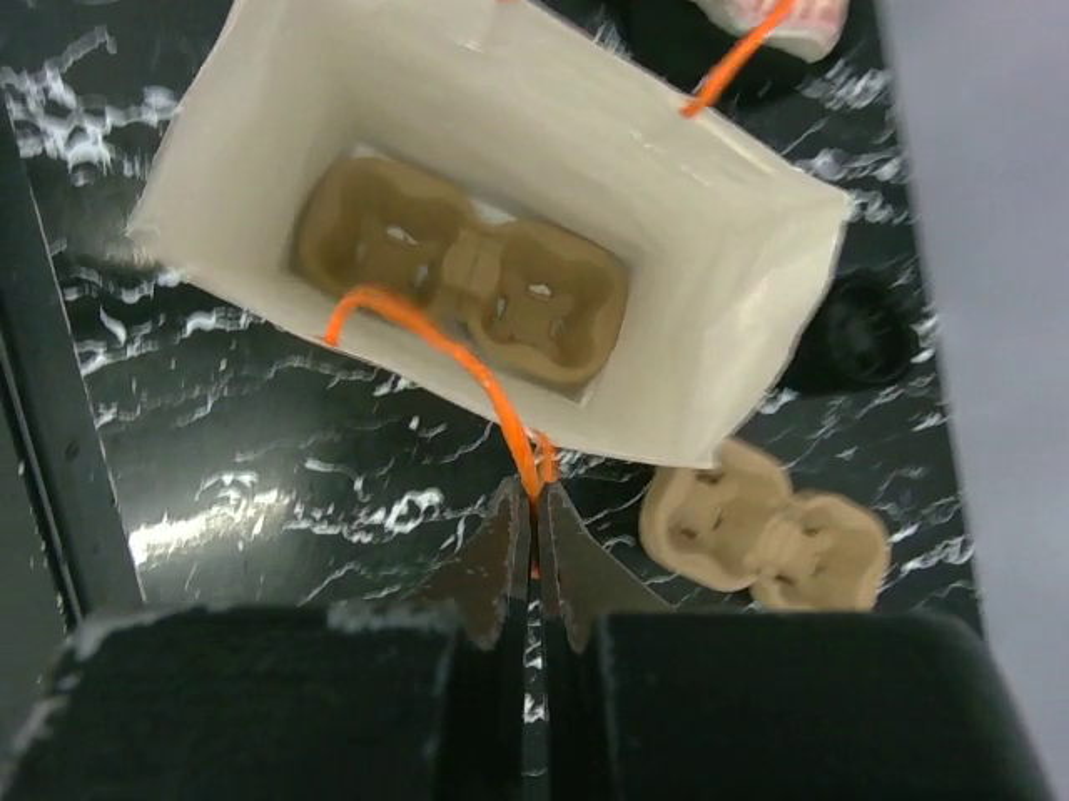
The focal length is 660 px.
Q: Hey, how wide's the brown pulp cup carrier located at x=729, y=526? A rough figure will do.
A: 9 centimeters
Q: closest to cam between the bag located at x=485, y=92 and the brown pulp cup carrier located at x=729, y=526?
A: the bag
